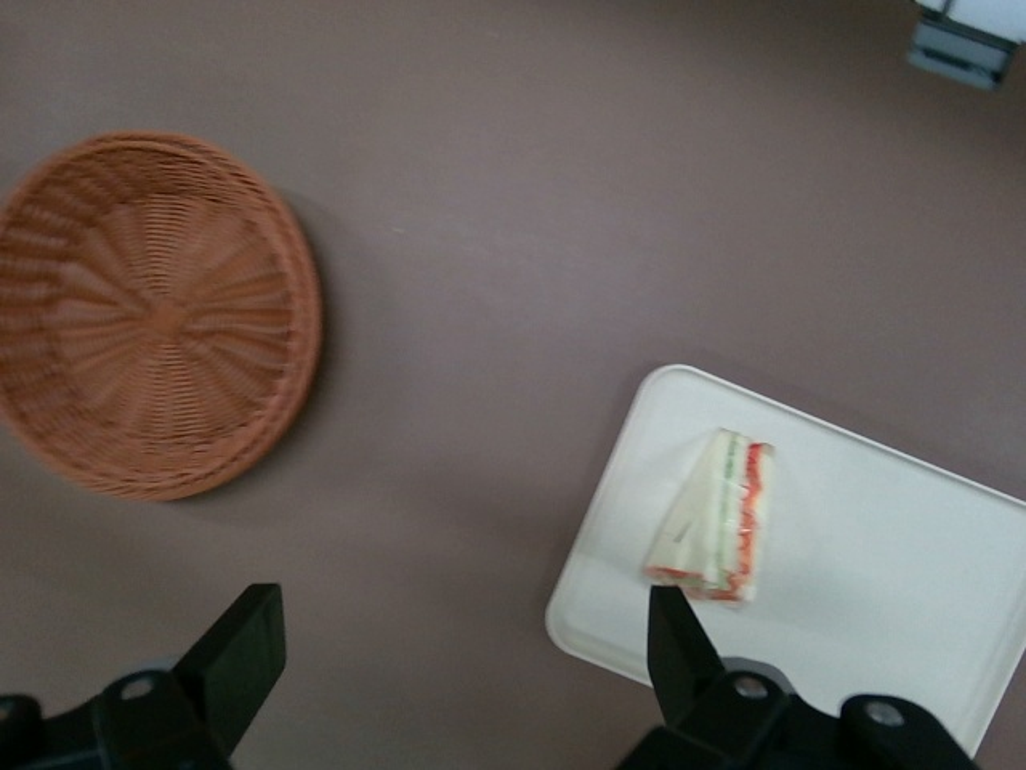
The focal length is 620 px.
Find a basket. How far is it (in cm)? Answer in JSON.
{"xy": [162, 297], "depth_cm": 53.0}
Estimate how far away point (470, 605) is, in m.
0.54
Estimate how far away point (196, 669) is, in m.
0.11
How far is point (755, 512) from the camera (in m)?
0.48
